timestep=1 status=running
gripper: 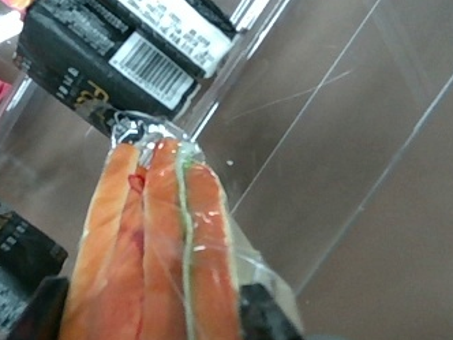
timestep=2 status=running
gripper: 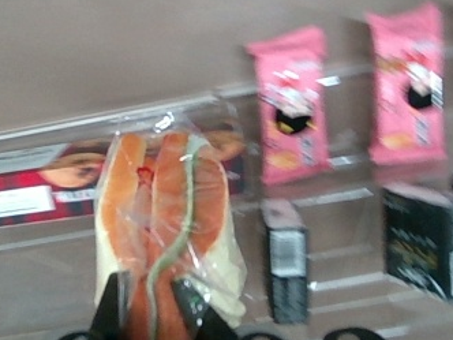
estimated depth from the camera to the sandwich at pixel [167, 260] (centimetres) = 13.9
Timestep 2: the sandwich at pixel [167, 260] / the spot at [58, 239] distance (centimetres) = 38.8
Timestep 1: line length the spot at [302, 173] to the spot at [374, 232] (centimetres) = 6.9
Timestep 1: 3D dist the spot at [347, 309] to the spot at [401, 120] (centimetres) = 14.3
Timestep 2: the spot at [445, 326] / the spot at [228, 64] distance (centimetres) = 34.1
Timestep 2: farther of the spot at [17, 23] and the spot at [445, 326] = spot at [445, 326]
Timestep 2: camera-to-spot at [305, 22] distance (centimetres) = 46.9
